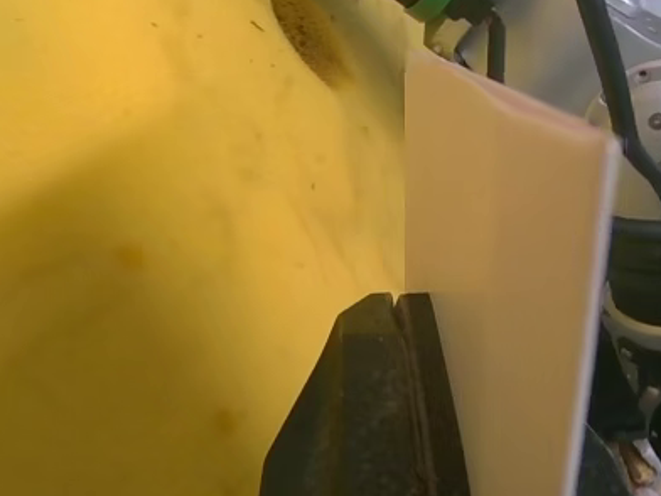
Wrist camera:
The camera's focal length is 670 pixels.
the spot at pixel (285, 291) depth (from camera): 0.171 metres.
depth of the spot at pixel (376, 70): 0.280 metres.
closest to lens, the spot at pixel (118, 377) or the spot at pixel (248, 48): The spot at pixel (118, 377).
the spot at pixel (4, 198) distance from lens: 0.116 metres.
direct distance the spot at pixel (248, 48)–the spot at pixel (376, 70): 0.090 metres.
